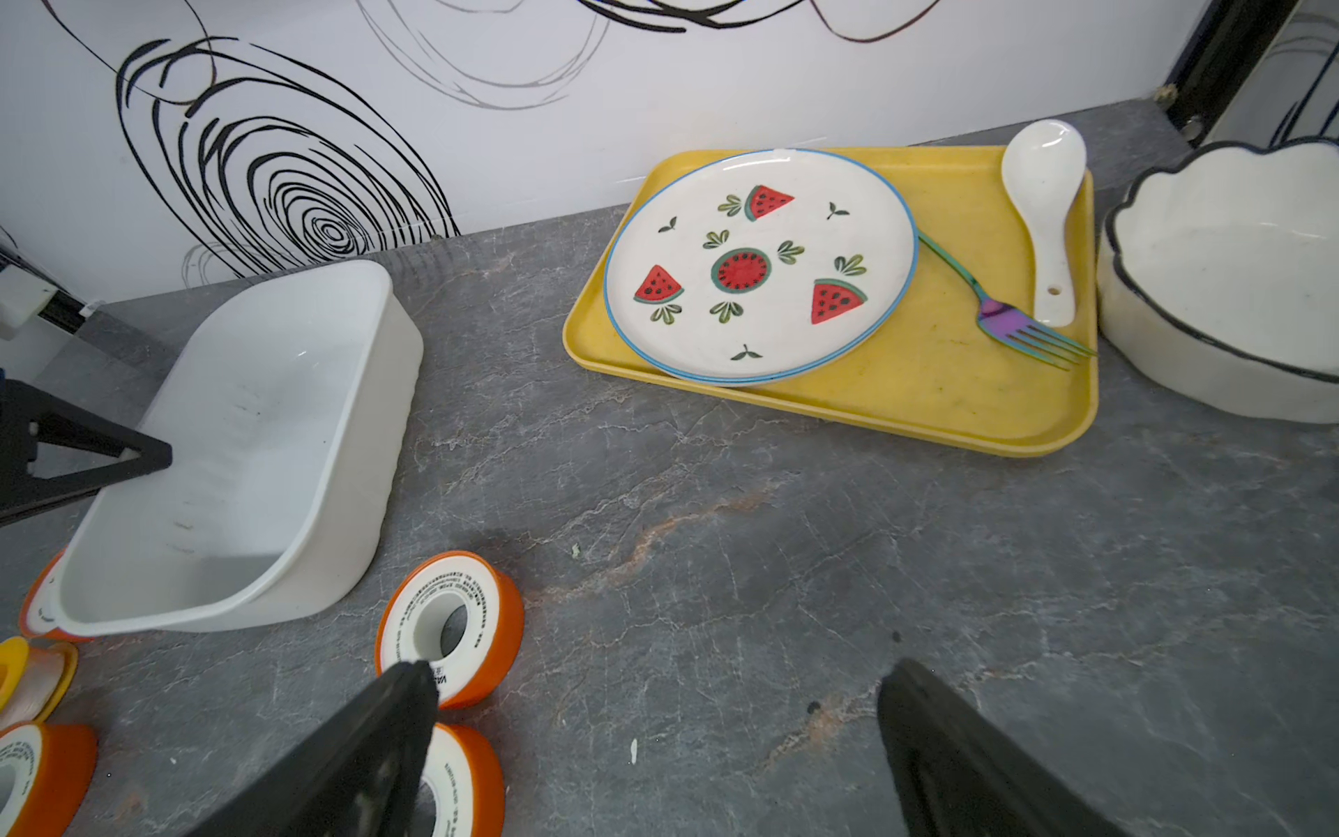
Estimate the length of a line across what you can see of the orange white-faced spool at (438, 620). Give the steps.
Real size: about 7.4 cm
Edge pixels: (393, 597), (513, 659)
Size in the image = sqrt((513 - 393)^2 + (659 - 597)^2) = 135 px
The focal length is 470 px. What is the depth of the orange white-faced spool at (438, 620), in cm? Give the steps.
Depth = focal length * real size / size in the image = 470 * 7.4 / 135 = 25.8 cm
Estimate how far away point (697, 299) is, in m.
0.324
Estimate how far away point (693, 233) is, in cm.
35.9
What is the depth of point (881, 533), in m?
0.231
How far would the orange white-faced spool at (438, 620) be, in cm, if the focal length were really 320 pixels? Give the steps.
Depth = focal length * real size / size in the image = 320 * 7.4 / 135 = 17.5 cm
